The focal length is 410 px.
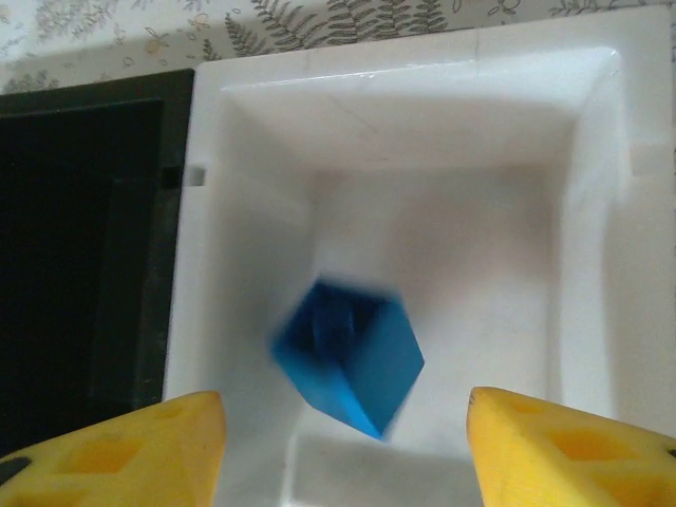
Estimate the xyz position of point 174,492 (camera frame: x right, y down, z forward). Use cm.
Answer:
(-2.8, 4.0, 6.8)

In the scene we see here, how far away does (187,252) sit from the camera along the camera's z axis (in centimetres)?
11.8

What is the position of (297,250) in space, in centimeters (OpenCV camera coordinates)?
(-1.8, -0.1, 17.0)

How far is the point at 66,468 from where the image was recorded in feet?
0.20

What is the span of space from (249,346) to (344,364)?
3.5cm

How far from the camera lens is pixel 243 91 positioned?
12.0 cm

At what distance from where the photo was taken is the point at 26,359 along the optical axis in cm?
18.5

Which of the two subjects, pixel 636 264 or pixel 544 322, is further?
pixel 544 322

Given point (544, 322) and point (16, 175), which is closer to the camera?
point (544, 322)

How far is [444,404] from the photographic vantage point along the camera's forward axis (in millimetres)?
164

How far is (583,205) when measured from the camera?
0.378 feet

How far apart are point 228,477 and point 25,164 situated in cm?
15.9

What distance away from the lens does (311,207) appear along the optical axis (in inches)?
7.20

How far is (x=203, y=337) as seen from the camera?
11.4 cm

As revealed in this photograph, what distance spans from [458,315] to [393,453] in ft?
0.20

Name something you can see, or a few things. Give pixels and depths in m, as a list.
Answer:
- white rectangular plastic tray (592, 211): 0.107 m
- small blue plastic brick (349, 360): 0.120 m

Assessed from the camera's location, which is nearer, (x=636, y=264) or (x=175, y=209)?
(x=636, y=264)

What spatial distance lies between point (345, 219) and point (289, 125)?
0.193 ft
